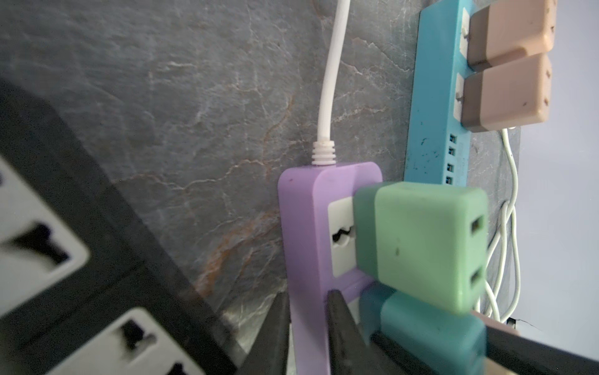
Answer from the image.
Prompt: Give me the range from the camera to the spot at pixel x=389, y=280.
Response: ~0.090 metres

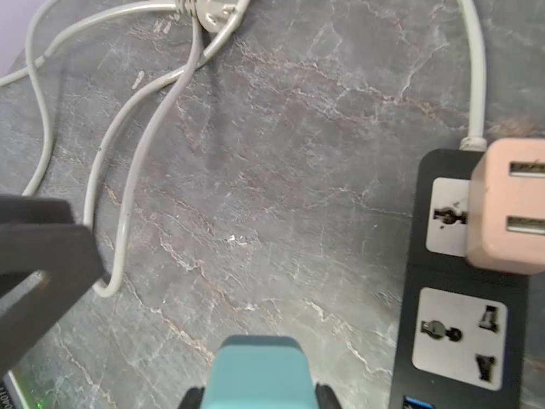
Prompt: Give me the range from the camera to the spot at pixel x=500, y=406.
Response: ~0.155 metres

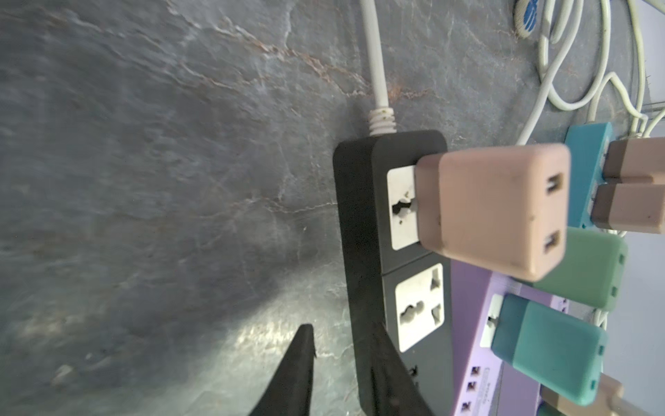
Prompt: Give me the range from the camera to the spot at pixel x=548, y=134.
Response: ~0.248 metres

